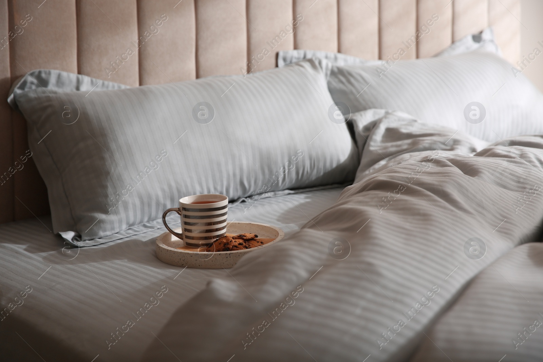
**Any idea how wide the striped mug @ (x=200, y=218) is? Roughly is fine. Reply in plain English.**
The true width of the striped mug @ (x=200, y=218) is 9 cm.

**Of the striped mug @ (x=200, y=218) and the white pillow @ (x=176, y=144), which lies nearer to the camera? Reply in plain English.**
Of the striped mug @ (x=200, y=218) and the white pillow @ (x=176, y=144), nearest the camera position is the striped mug.

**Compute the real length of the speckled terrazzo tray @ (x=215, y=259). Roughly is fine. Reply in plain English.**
The real-world length of the speckled terrazzo tray @ (x=215, y=259) comes to approximately 21 cm.

